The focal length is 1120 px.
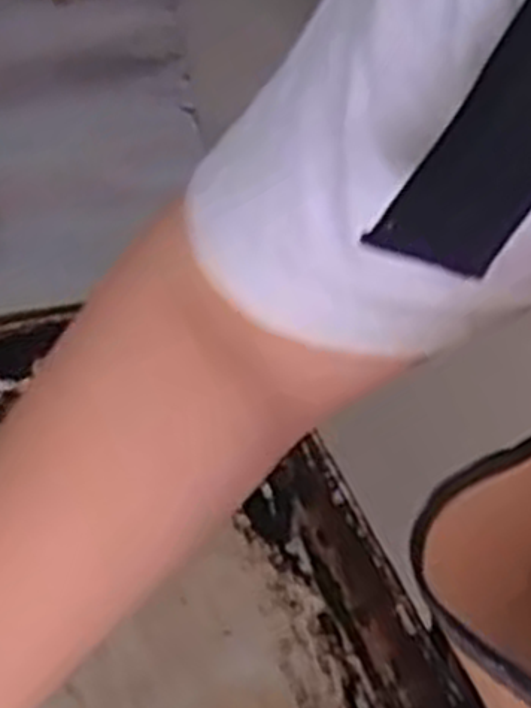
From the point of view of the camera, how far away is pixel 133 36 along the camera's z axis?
1043 millimetres

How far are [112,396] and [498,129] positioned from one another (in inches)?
6.46

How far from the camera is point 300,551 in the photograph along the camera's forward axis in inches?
22.86

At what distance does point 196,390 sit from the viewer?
37.4 cm

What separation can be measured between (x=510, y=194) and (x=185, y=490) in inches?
6.55

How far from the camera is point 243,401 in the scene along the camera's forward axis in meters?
0.384

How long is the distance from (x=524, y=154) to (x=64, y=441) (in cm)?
17.7

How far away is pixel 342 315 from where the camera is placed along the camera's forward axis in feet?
1.117

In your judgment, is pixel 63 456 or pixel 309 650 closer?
pixel 63 456

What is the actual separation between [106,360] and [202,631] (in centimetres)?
21.8

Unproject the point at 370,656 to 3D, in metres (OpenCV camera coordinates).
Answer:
(0.046, 0.133, 0.538)

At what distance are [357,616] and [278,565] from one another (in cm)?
4.9

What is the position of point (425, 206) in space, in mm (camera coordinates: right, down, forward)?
(38, -35, 270)

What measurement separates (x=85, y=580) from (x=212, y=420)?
0.064 m

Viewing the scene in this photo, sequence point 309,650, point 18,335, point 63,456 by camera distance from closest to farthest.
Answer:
1. point 63,456
2. point 309,650
3. point 18,335

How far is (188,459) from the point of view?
37.8cm

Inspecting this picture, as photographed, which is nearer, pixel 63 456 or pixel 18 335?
pixel 63 456

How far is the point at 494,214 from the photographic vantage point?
0.265m

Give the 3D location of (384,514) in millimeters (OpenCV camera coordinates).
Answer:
(51, 68, 514)

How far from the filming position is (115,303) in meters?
0.381

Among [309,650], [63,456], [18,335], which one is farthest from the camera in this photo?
[18,335]

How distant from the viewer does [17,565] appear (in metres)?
0.357
